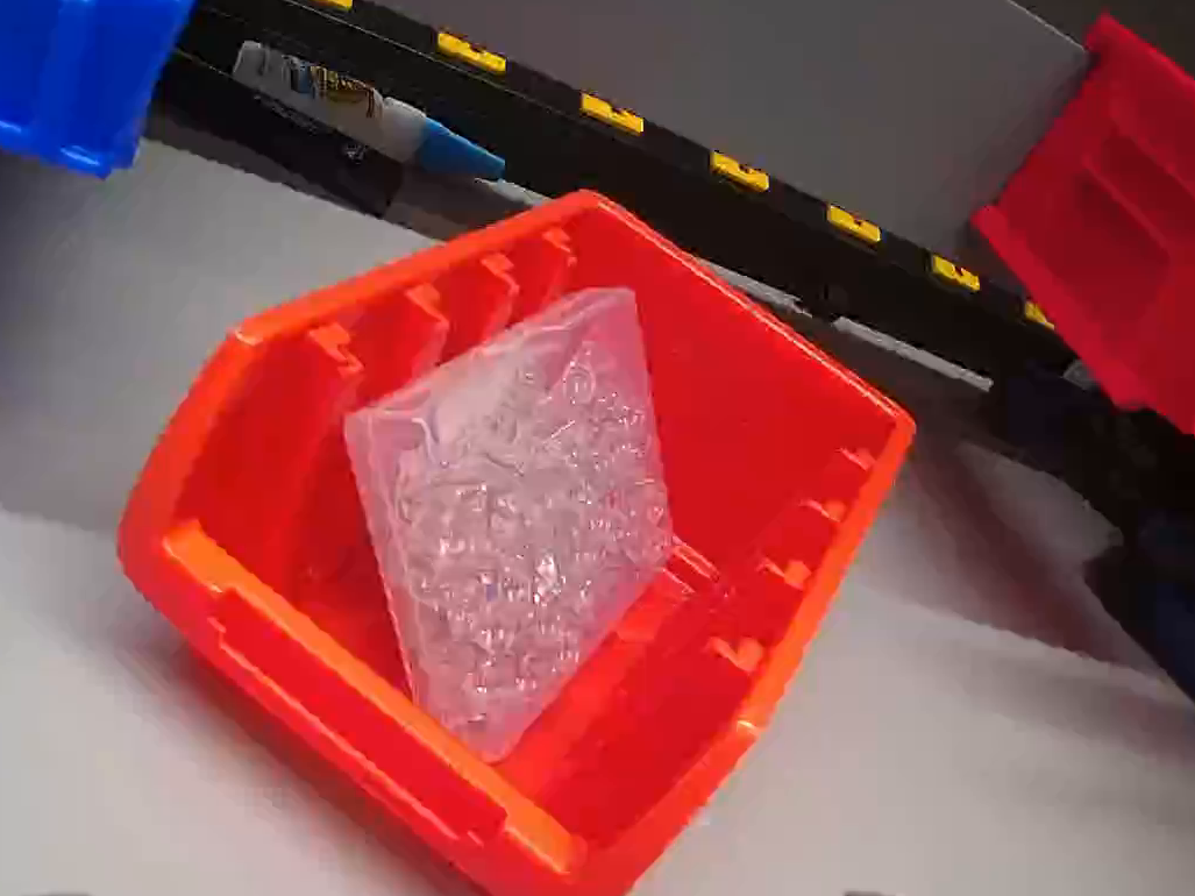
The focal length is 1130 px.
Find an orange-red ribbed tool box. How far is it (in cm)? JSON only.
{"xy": [576, 838], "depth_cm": 18.8}
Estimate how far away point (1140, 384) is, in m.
0.30
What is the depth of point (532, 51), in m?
0.33
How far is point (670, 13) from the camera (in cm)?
31.9
